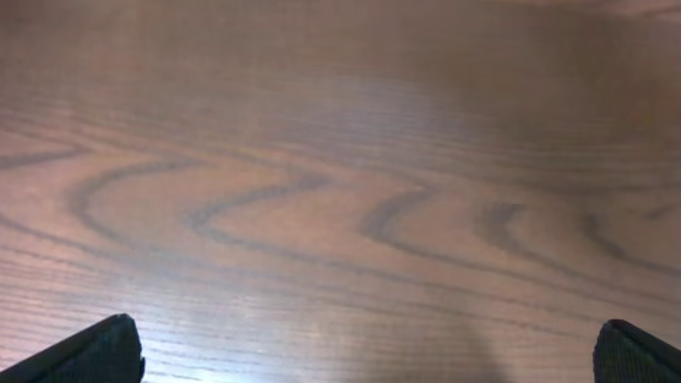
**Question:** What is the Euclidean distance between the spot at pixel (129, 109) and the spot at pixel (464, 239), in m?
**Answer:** 0.293 meters.

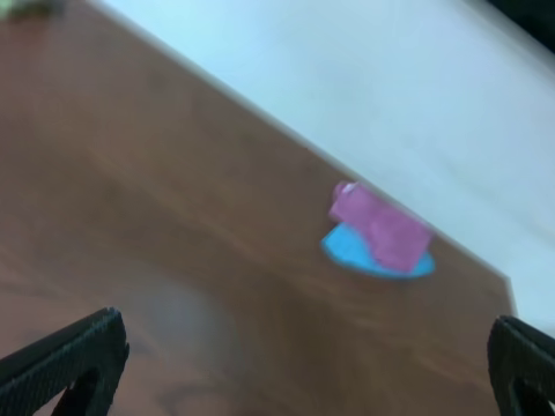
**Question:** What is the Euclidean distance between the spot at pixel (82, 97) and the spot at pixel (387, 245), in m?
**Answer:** 0.546 meters.

